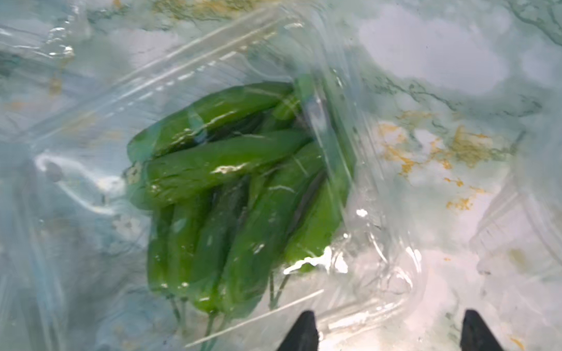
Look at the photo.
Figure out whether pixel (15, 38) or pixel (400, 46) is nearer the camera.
pixel (400, 46)

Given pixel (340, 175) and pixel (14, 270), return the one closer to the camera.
pixel (340, 175)

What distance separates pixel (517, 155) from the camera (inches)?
6.2 inches

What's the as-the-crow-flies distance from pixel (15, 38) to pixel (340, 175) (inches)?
9.6 inches

